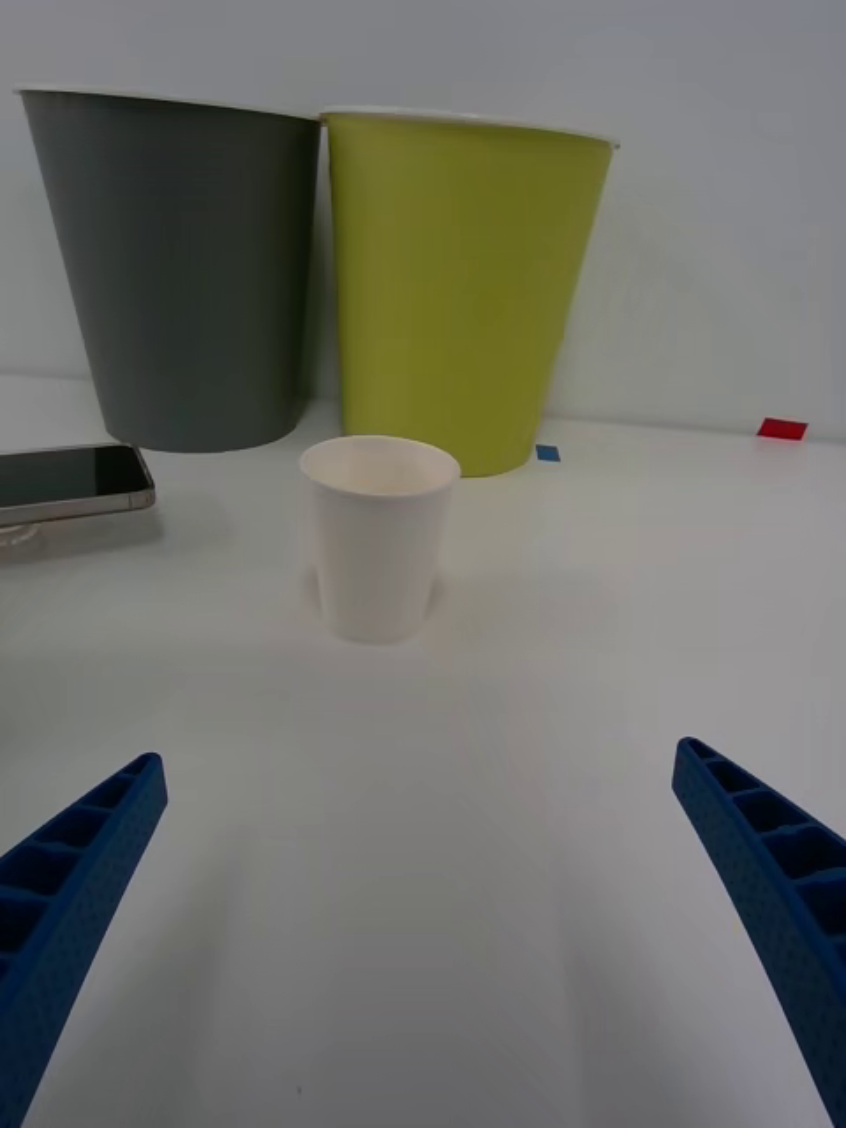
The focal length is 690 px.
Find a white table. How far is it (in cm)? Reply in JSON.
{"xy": [529, 794], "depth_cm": 25.8}
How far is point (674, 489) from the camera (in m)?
0.537
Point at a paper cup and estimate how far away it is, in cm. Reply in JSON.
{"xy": [376, 534], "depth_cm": 29.1}
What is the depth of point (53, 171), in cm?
43.6
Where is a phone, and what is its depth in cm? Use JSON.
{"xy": [71, 480], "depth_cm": 37.7}
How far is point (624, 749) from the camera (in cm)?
28.3
